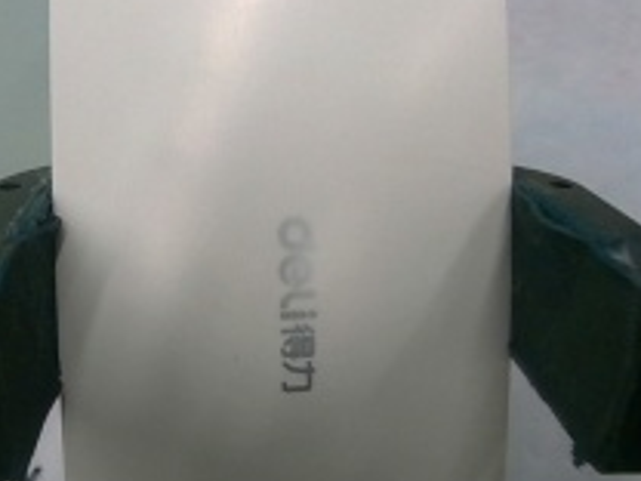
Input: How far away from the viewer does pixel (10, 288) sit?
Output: Roughly 6.6 centimeters.
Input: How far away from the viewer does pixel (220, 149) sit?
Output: Roughly 8.3 centimeters.
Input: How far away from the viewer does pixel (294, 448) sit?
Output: Roughly 8.7 centimeters.
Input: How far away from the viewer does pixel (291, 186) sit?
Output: Roughly 8.4 centimeters.
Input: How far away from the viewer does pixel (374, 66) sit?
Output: Roughly 8.5 centimeters.
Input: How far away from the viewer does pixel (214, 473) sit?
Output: Roughly 8.7 centimeters.
